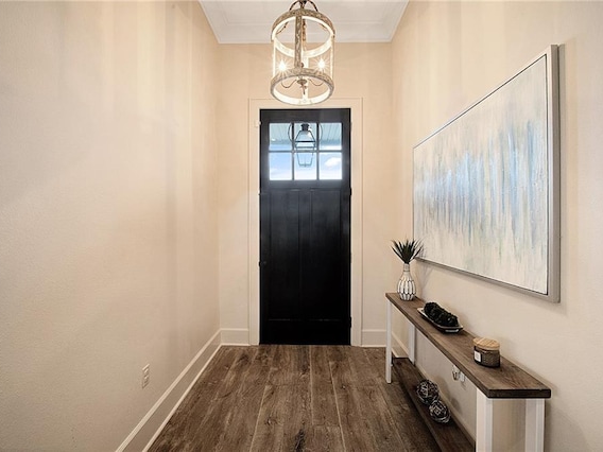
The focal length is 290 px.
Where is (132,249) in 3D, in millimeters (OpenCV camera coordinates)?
(-946, 133, 1622)

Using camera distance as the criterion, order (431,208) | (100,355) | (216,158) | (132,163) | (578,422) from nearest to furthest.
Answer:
(578,422)
(100,355)
(132,163)
(431,208)
(216,158)

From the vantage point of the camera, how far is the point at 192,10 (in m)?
2.54

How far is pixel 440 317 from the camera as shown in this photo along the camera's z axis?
5.71 feet

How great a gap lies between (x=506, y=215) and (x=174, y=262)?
6.73 feet

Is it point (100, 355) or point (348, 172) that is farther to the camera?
point (348, 172)

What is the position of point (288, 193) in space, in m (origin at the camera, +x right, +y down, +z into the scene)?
(-0.15, -0.36, 3.27)

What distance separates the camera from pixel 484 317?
1550 mm

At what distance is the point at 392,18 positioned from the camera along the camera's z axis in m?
2.97

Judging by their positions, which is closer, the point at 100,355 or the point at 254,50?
the point at 100,355

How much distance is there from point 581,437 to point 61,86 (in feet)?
7.56

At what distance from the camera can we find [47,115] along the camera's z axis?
110 centimetres

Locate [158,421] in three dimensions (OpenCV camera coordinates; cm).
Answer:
(-93, 127, 189)

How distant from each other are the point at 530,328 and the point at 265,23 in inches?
135

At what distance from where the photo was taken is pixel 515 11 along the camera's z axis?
4.30ft

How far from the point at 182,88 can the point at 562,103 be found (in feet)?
7.81

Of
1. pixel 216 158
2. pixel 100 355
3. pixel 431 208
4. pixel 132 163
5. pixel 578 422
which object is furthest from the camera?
pixel 216 158

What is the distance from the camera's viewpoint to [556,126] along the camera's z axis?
3.53 ft

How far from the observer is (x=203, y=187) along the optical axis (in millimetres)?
2798

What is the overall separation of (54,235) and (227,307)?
2338mm

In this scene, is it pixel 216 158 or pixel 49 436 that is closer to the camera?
pixel 49 436

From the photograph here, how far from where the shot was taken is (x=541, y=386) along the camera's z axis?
110 centimetres

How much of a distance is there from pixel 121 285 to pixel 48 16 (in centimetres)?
120
